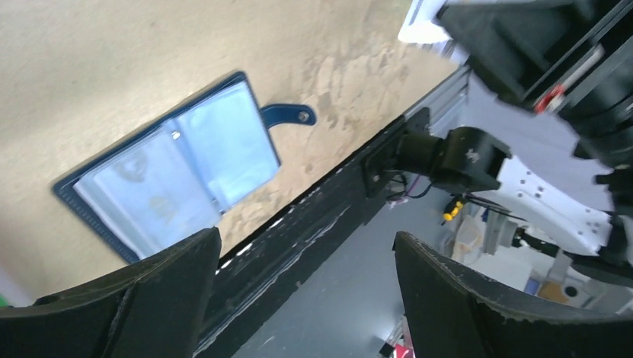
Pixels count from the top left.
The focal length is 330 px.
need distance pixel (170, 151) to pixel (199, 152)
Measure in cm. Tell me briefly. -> Around 2 cm.
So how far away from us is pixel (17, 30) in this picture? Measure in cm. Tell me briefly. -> Roughly 17 cm from the viewpoint.
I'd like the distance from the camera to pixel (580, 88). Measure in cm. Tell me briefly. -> Depth: 21 cm.
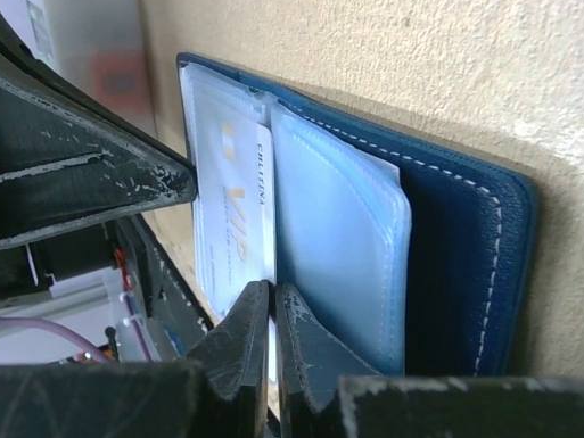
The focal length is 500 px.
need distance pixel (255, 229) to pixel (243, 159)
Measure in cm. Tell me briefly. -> Around 2 cm.
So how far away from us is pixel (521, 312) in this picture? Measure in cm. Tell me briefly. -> Roughly 8 cm from the viewpoint.
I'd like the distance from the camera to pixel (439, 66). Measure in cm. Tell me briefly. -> Depth: 8 cm.
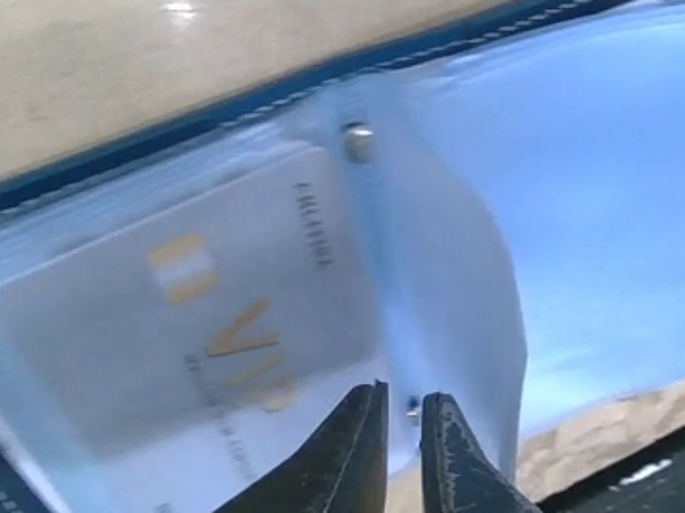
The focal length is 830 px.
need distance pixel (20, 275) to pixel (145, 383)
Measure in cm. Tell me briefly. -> Around 3 cm.
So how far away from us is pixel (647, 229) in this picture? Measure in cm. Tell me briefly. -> Roughly 15 cm from the viewpoint.
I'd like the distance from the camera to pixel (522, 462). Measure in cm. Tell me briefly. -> Depth: 22 cm.
